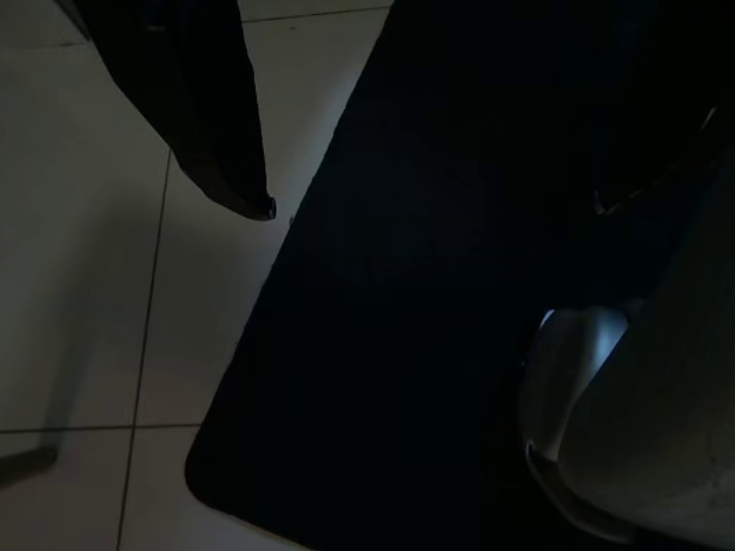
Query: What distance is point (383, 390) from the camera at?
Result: About 23.1 in.
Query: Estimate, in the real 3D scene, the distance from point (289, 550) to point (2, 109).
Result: About 29.4 in.
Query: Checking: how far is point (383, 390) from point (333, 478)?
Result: About 4.0 in.
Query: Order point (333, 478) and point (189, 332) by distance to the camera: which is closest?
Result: Point (333, 478).
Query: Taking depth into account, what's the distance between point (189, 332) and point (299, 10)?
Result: About 19.8 in.
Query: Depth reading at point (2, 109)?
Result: About 32.4 in.
